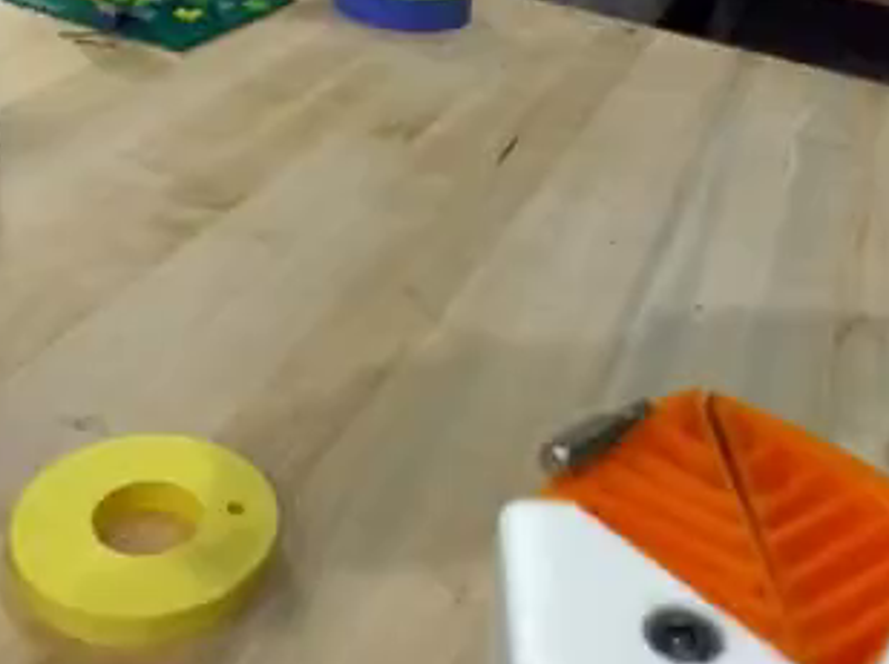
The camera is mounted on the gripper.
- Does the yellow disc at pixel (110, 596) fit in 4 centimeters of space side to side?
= no
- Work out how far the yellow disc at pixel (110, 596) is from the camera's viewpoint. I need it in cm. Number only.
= 33.4
